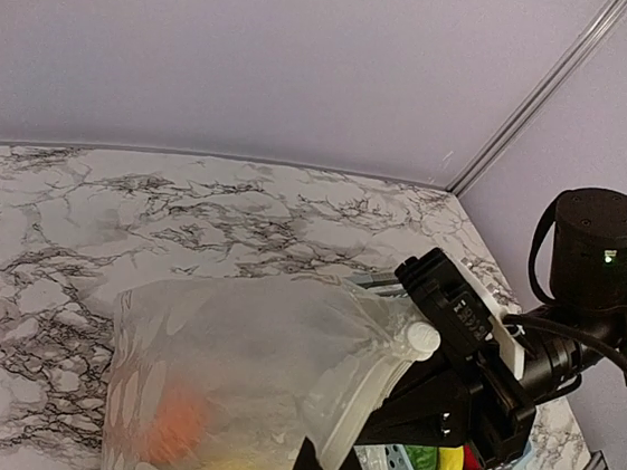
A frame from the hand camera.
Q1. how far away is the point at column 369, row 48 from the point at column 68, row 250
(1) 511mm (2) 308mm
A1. (1)

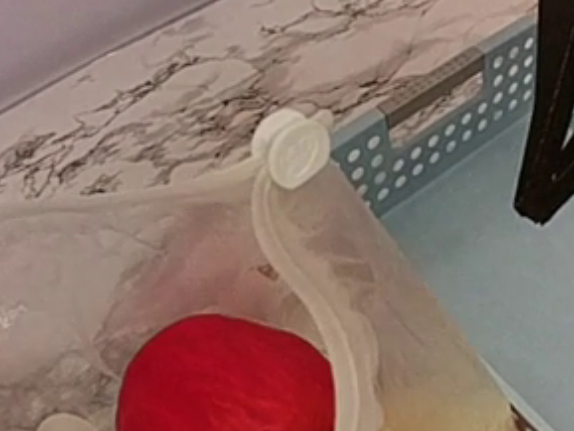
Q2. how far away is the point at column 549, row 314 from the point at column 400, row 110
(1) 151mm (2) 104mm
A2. (1)

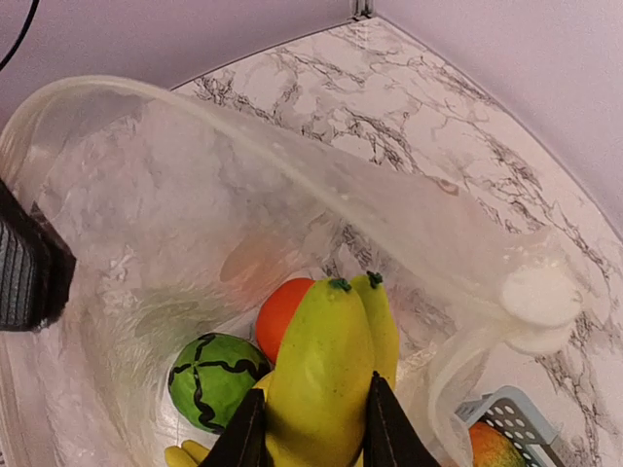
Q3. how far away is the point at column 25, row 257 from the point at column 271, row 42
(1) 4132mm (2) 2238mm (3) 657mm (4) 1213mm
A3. (3)

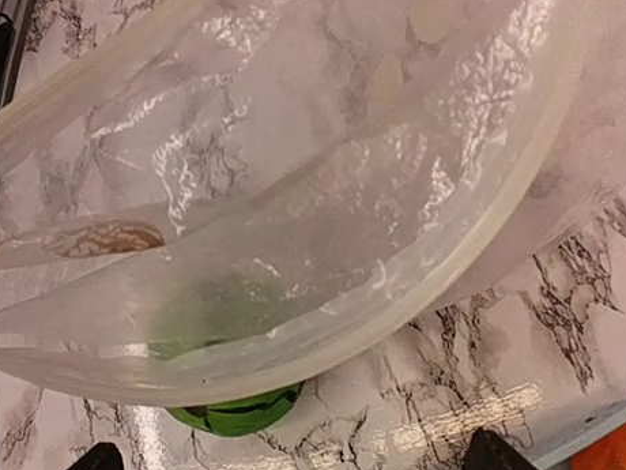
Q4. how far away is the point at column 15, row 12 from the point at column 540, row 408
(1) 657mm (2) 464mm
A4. (1)

